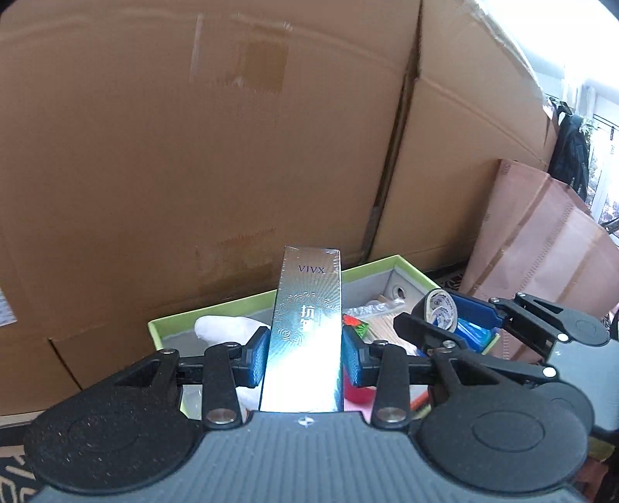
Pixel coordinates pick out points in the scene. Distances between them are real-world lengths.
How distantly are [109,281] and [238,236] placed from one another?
4.15 inches

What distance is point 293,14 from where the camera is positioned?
0.14m

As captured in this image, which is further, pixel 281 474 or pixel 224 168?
pixel 224 168

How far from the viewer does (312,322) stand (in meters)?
0.14

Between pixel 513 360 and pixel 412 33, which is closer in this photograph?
pixel 412 33

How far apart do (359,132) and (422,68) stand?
0.336 ft

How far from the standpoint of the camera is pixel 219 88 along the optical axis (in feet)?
0.49

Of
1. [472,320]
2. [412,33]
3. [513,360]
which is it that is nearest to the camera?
[472,320]

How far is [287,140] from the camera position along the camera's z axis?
199 millimetres

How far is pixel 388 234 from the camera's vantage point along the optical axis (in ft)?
1.08

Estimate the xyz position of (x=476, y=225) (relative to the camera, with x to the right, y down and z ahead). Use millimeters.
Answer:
(314, -67, 456)

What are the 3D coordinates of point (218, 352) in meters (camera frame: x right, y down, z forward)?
(-0.031, 0.033, 0.098)

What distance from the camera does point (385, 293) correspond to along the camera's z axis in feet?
1.06

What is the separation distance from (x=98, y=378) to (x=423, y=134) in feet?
1.32

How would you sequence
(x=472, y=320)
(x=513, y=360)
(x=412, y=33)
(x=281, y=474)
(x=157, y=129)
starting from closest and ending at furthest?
(x=281, y=474) → (x=157, y=129) → (x=472, y=320) → (x=412, y=33) → (x=513, y=360)

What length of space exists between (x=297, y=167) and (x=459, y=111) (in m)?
0.23

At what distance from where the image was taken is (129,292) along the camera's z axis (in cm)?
18.3

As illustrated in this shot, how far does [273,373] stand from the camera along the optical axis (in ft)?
0.38

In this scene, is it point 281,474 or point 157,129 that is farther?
point 157,129

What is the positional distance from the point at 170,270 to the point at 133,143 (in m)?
0.10

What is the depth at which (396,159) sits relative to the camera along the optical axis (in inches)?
10.68

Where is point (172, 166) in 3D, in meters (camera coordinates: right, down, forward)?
(-0.082, -0.060, 0.160)

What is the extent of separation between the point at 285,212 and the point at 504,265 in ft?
0.98
